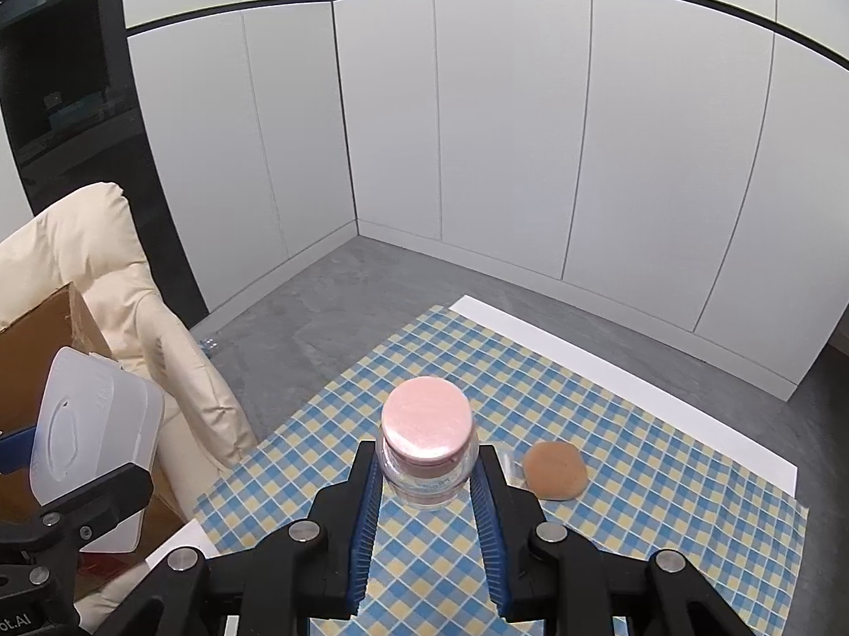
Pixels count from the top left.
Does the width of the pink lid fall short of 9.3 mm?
No
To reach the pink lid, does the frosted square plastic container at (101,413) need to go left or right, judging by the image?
Right
